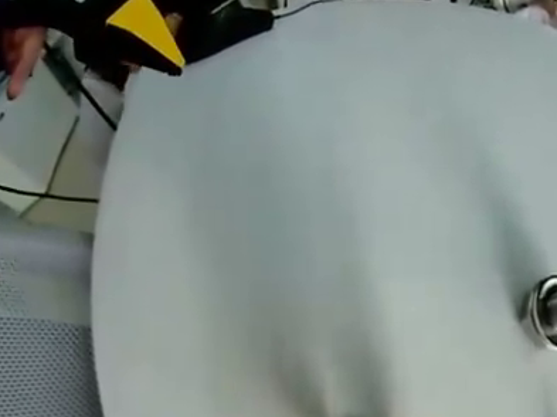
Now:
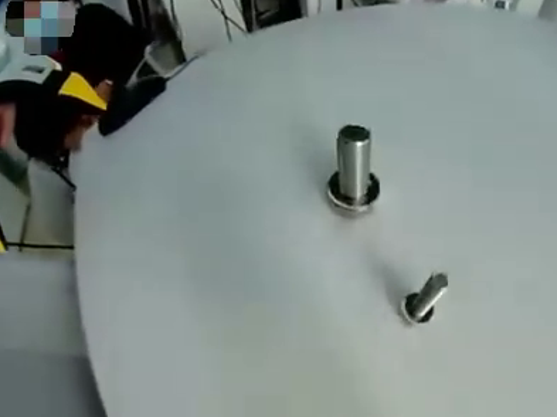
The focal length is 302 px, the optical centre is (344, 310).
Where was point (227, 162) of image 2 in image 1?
[370, 173]
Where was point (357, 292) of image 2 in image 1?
out of view
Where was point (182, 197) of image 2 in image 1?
[284, 208]
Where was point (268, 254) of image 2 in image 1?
[424, 371]
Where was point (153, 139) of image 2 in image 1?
[244, 90]
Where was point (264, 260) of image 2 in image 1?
[416, 378]
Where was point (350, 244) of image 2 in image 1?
[528, 383]
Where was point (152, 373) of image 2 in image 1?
out of view
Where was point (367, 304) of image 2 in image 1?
out of view
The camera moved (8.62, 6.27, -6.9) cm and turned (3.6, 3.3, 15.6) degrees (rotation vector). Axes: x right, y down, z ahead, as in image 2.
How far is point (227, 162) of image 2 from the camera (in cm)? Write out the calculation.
Same point in image 1: (370, 173)
Lens distortion: too large to triangulate
Depth by eye: about 22.1 cm
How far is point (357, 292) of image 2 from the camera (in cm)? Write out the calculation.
Same point in image 1: out of view, so can't triangulate
Depth by eye: about 18.8 cm
